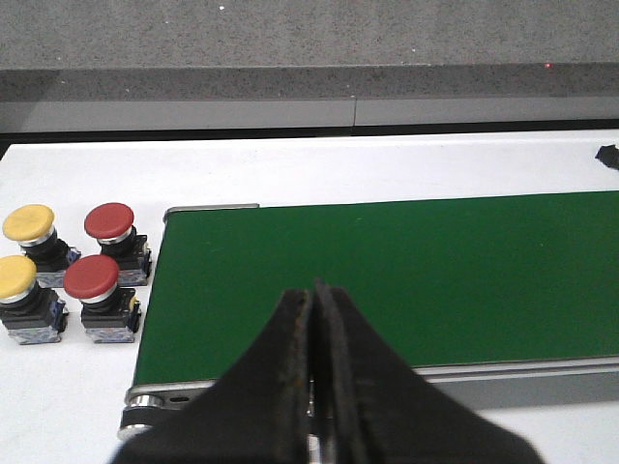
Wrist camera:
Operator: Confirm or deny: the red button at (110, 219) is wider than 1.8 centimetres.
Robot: Yes
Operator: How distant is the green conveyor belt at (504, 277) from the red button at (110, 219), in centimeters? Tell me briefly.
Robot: roughly 30.4 centimetres
